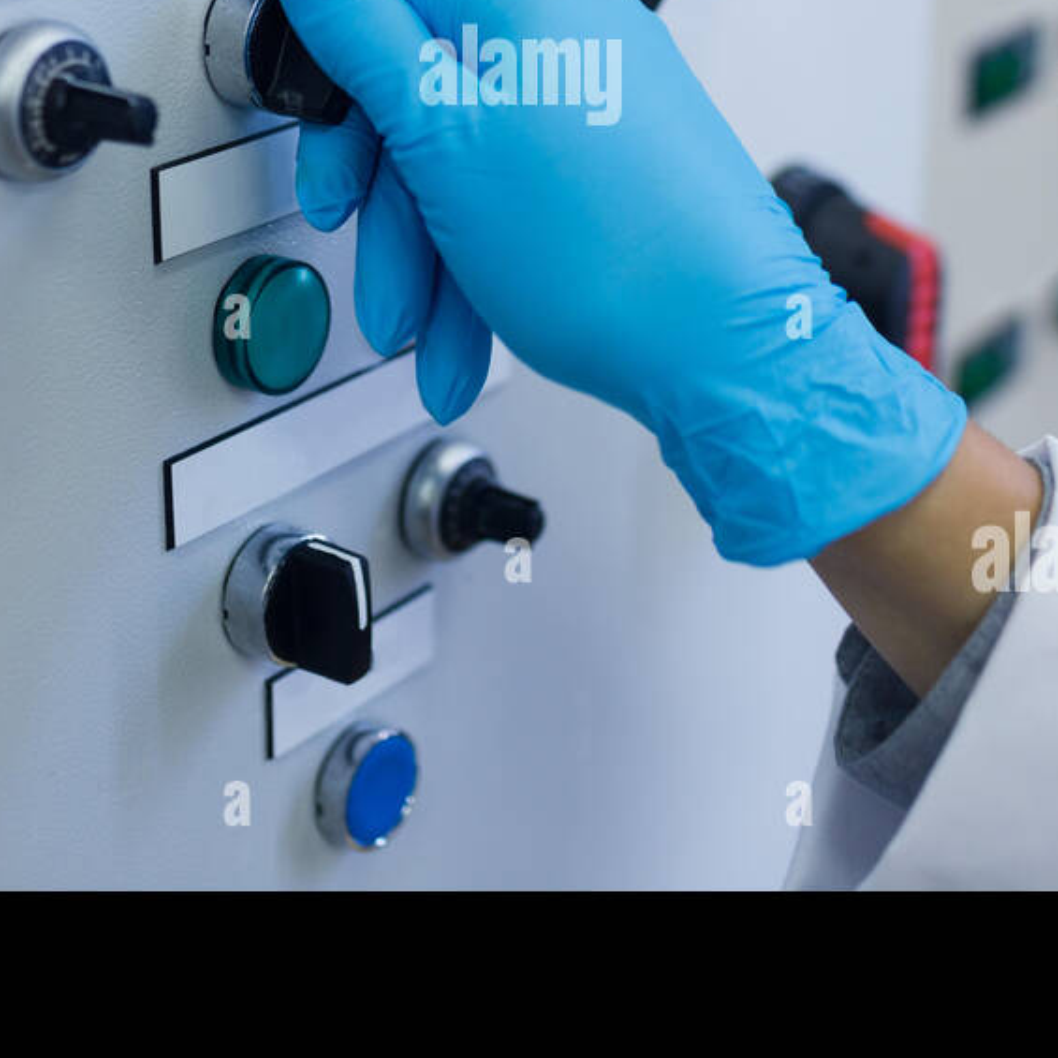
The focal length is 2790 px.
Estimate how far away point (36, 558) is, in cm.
58.3
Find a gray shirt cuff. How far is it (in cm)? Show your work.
Location: (899, 712)
Edges: (854, 779), (1053, 469)
Apparent size = √((1053 - 854)² + (779 - 469)²) = 368 px
Actual size ≈ 8.9 cm
Distance = focal length · actual size / apparent size = 2790 · 8.9 / 368 = 67.5 cm
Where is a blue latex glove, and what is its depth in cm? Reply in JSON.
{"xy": [600, 240], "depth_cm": 61.0}
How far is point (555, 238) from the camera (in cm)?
60.9
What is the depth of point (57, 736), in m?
0.595
